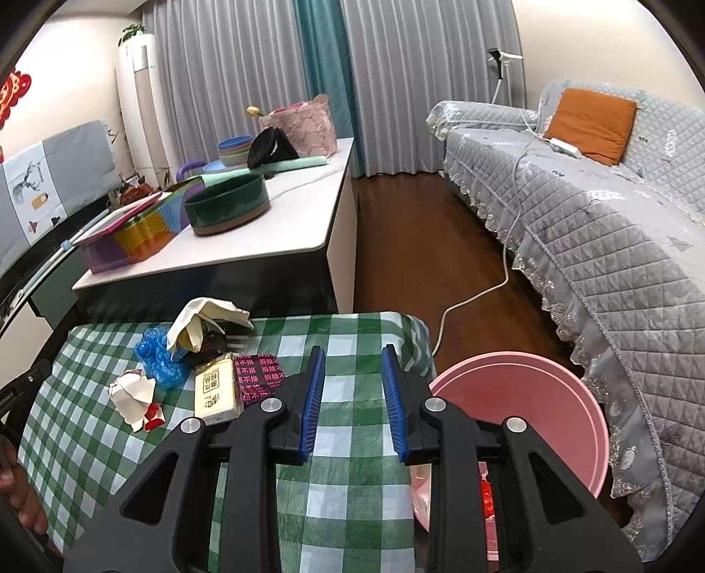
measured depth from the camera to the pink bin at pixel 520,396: 301mm
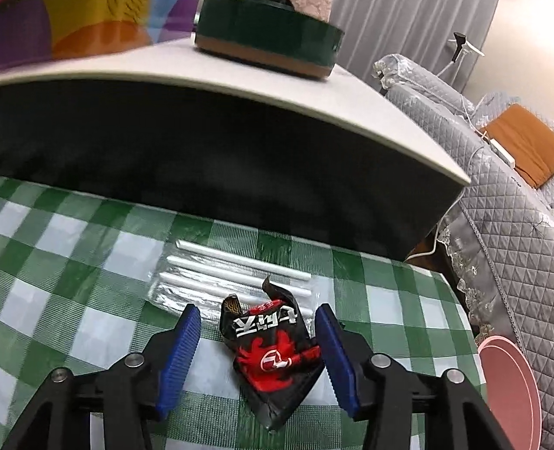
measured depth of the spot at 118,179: 165mm
